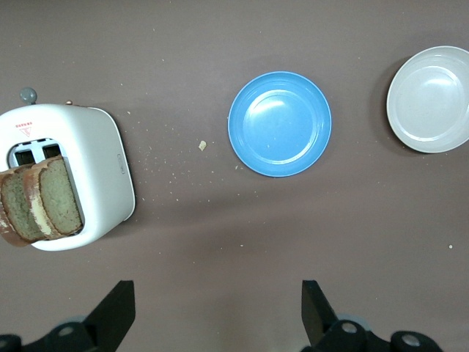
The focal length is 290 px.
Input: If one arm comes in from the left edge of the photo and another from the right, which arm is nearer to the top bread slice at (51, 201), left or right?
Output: left
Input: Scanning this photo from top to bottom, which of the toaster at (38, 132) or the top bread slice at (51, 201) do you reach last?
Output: the top bread slice
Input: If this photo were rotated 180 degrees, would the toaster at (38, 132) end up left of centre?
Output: no
